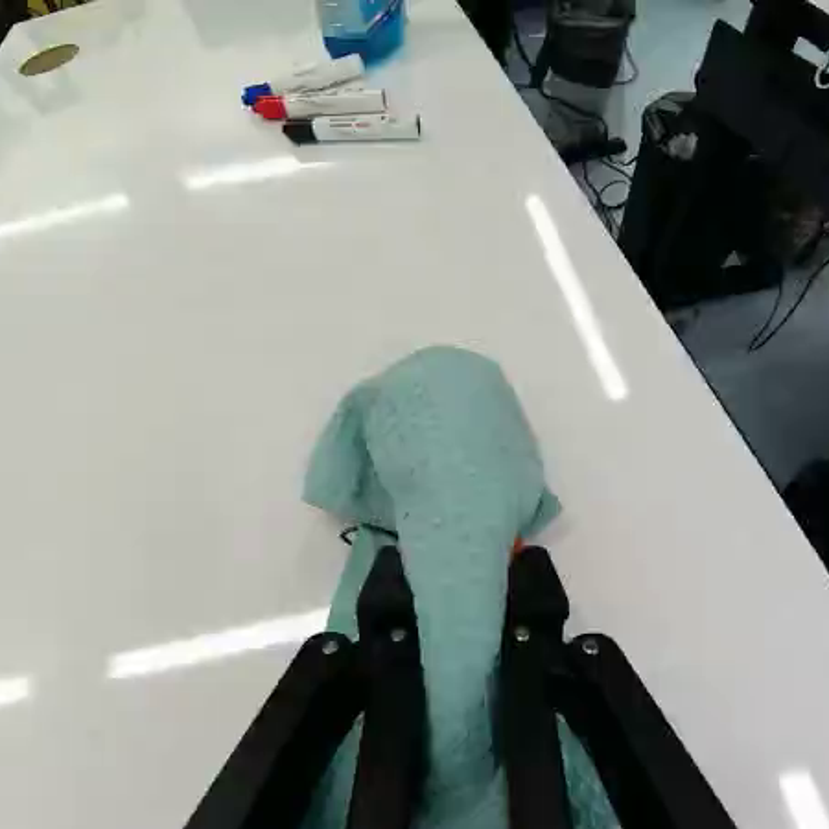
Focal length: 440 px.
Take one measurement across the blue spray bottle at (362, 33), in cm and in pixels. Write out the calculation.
Real span ≈ 8.3 cm
Edges: (321, 33), (402, 33)
Span in the image = 402 − 321 = 81 px
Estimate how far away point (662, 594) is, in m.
0.20
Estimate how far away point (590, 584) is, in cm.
20.3
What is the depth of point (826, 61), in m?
0.47
